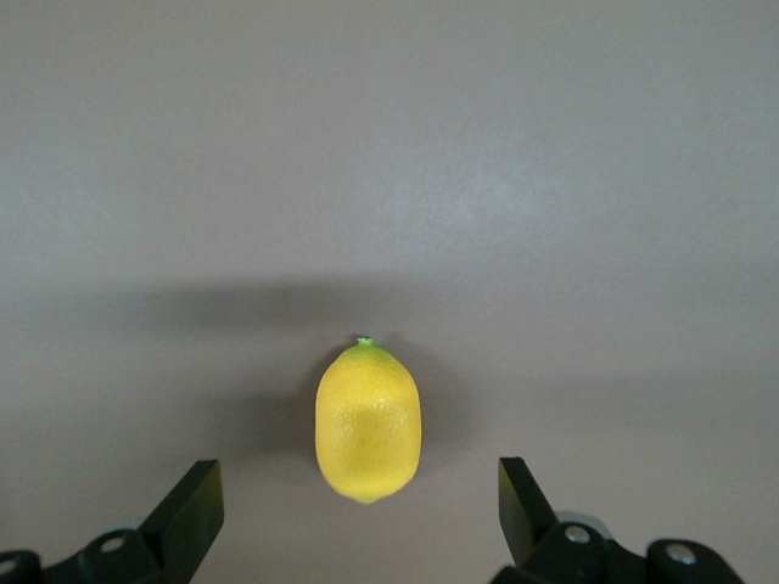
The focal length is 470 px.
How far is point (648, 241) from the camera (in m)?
0.282
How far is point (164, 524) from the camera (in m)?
0.113
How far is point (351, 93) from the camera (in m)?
0.269
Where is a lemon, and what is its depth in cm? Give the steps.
Position in the image: (369, 414)
Endpoints: (368, 337), (368, 503)
Apparent size = 503 - 337 = 166 px
Real size ~ 9.1 cm
Depth = focal length * real size / apparent size = 470 * 9.1 / 166 = 25.8 cm
